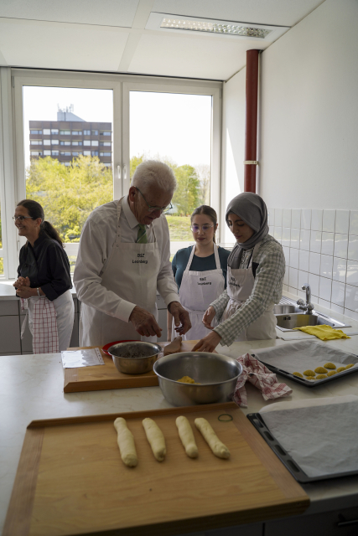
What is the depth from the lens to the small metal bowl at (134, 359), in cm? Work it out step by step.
Opposite edges: (108, 350), (160, 350)
Real size across the view: about 19.9 cm
Apparent size = 160 - 108 = 52 px
Focal length: about 410 px
Depth = focal length * real size / apparent size = 410 * 19.9 / 52 = 156.9 cm
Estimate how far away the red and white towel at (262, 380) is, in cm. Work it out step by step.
Opposite edges: (234, 390), (292, 390)
Real size across the view: about 19.0 cm
Apparent size = 292 - 234 = 58 px
Depth = focal length * real size / apparent size = 410 * 19.0 / 58 = 134.3 cm
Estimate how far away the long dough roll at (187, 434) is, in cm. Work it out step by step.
Opposite edges: (180, 415), (193, 458)
Real size across the view: about 11.5 cm
Apparent size = sqrt((193 - 180)^2 + (458 - 415)^2) = 45 px
Depth = focal length * real size / apparent size = 410 * 11.5 / 45 = 104.8 cm
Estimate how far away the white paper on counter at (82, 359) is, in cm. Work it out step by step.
Opposite edges: (61, 360), (102, 356)
Real size across the view: about 15.7 cm
Apparent size = sqrt((102 - 61)^2 + (360 - 356)^2) = 41 px
Depth = focal length * real size / apparent size = 410 * 15.7 / 41 = 157.0 cm
